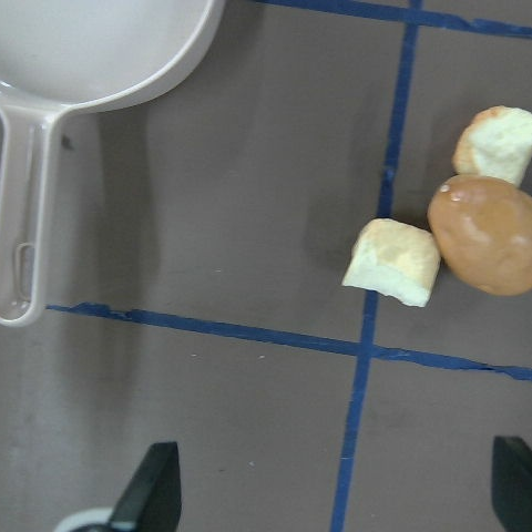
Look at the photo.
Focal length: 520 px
What horizontal-and-vertical displacement aligns the gripper with the handle located at (x=14, y=298)?
Left 7.5 inches, up 0.7 inches.
Tell me how much farther the gripper must advance to line up with the handle located at (x=14, y=298).
Around 6.7 inches.
